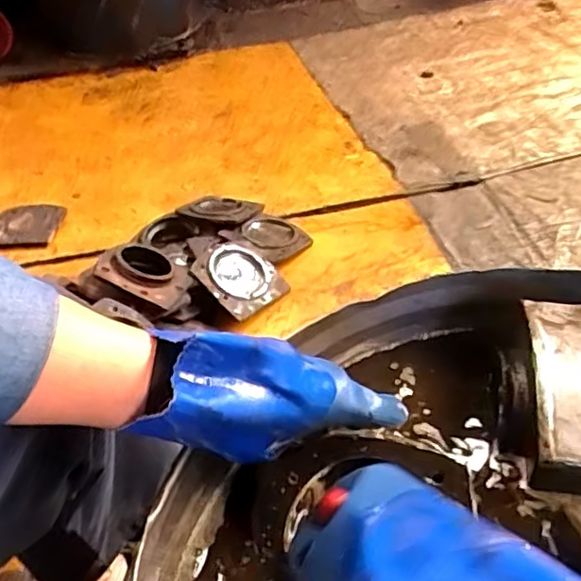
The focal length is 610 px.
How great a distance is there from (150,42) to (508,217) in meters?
1.394

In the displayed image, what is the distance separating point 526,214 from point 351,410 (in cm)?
94.7

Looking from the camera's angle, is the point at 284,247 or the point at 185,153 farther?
the point at 185,153

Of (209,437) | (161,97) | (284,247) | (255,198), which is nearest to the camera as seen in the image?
(209,437)

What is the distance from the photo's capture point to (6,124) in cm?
175.6

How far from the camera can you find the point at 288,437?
0.414 metres

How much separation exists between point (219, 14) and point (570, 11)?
1273 mm

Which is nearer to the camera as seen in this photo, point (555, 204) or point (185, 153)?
point (555, 204)

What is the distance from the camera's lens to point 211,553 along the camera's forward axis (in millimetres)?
442

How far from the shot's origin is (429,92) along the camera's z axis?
65.98 inches

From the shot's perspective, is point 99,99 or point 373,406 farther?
point 99,99

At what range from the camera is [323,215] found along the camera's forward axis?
124.1 cm

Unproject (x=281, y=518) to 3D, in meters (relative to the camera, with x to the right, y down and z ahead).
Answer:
(-0.007, 0.164, 0.440)

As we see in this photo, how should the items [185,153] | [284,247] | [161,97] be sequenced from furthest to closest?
1. [161,97]
2. [185,153]
3. [284,247]

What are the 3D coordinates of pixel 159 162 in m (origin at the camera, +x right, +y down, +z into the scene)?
(-0.316, -0.308, 1.473)

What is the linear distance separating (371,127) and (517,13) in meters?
0.998

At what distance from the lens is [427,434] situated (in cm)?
49.7

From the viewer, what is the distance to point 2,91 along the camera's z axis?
1980 millimetres

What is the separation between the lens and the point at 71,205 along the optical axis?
139.4cm

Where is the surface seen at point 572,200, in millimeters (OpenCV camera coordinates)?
(581, -184, 1236)

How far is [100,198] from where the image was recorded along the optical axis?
1.416 meters

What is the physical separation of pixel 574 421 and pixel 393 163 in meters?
1.009

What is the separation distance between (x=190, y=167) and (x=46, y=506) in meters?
1.125
